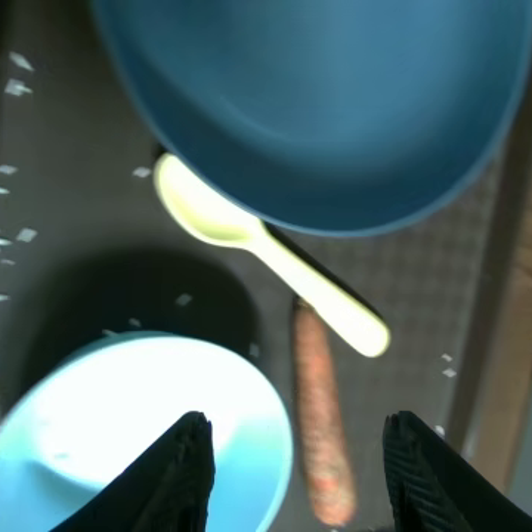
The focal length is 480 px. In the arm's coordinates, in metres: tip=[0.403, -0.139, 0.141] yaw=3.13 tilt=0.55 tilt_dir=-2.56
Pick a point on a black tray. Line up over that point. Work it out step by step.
Black tray: at (92, 281)
Where the gripper would land: (151, 293)
Error right in the picture ≈ -0.025 m
Error up in the picture ≈ 0.008 m
Picture right, in the arm's axes = (cos(yaw), sin(yaw)) = (cos(3.13), sin(3.13)) = (-1.000, 0.012)
Picture up, in the arm's axes = (-sin(yaw), cos(yaw)) = (-0.012, -1.000)
Move = error right × picture right + error up × picture up = -0.025 × (-1.000, 0.012) + 0.008 × (-0.012, -1.000) = (0.025, -0.008) m
Target = tip + move = (0.403, -0.139) + (0.025, -0.008) = (0.428, -0.147) m
Length of the move = √(0.025² + (-0.008)²) = 0.026 m
Lined up before moving (within 0.02 m)? 0.026 ≥ 0.02, so no
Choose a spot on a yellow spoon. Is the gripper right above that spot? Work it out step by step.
Yellow spoon: at (213, 220)
Where the gripper would land: (151, 293)
Error right in the picture ≈ 0.027 m
Error up in the picture ≈ 0.033 m
Picture right, in the arm's axes = (cos(yaw), sin(yaw)) = (cos(3.13), sin(3.13)) = (-1.000, 0.012)
Picture up, in the arm's axes = (-sin(yaw), cos(yaw)) = (-0.012, -1.000)
Move = error right × picture right + error up × picture up = 0.027 × (-1.000, 0.012) + 0.033 × (-0.012, -1.000) = (-0.027, -0.033) m
Target = tip + move = (0.403, -0.139) + (-0.027, -0.033) = (0.376, -0.172) m
Length of the move = √((-0.027)² + (-0.033)²) = 0.043 m
Lined up (within 0.02 m)? 0.043 ≥ 0.02, so no
